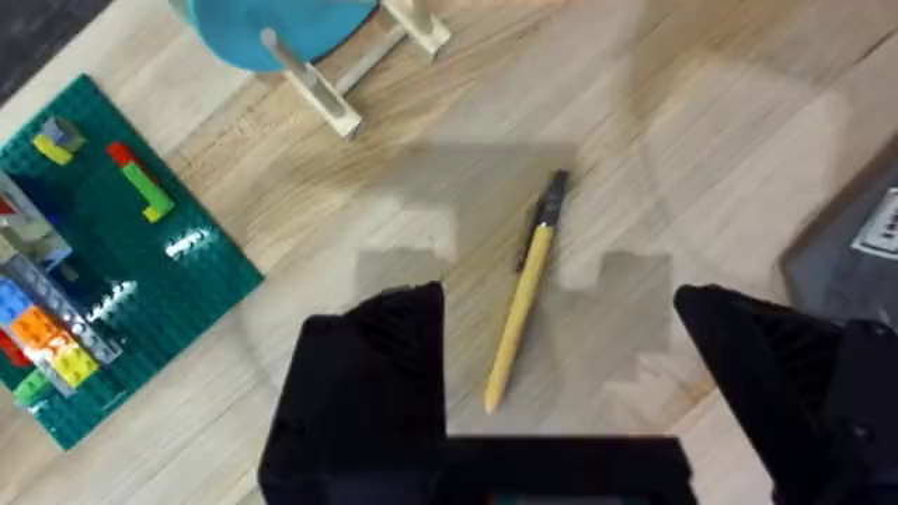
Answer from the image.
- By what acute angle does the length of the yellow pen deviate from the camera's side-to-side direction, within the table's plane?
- Approximately 74 degrees.
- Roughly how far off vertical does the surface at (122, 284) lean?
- Approximately 89 degrees.
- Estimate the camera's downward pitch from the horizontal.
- Approximately 88 degrees.
